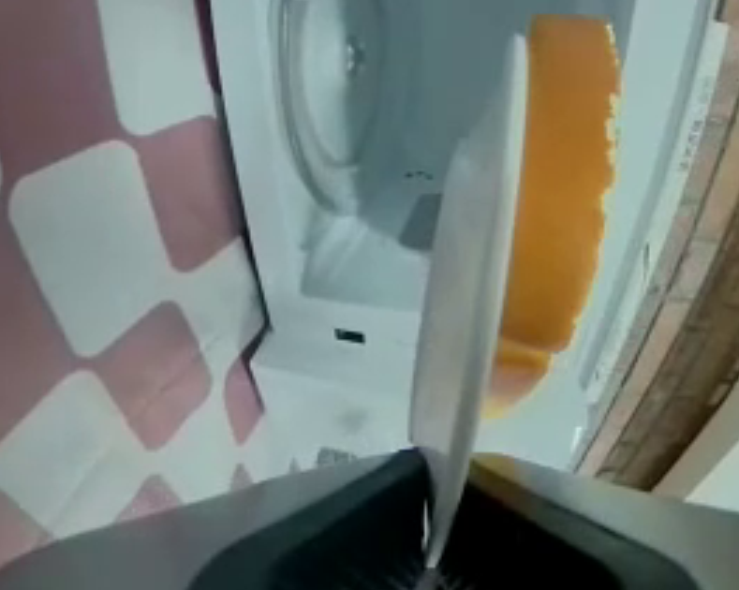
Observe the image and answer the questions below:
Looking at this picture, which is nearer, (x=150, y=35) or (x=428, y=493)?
(x=428, y=493)

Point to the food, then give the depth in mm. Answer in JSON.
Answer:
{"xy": [554, 206], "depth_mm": 81}

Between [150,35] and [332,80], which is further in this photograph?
[332,80]

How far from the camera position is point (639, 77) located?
0.143 metres

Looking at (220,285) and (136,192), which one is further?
(220,285)

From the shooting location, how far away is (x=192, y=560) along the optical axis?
0.215 ft

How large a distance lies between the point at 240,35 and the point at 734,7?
549 millimetres

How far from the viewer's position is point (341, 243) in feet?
1.082

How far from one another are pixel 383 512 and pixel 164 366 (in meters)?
0.190

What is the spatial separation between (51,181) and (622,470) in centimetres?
116.3

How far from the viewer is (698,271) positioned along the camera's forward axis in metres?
0.545

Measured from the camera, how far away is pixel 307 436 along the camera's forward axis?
344 mm

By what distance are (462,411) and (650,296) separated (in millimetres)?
673

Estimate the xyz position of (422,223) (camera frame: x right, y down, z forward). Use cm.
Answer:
(4.8, -6.4, 37.4)

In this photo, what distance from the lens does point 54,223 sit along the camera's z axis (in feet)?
0.516

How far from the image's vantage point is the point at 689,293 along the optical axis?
1.881 ft

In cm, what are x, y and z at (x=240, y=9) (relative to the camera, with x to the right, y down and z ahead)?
(-6.9, -14.1, 18.3)

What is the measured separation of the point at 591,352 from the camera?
244 millimetres

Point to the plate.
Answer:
(470, 237)
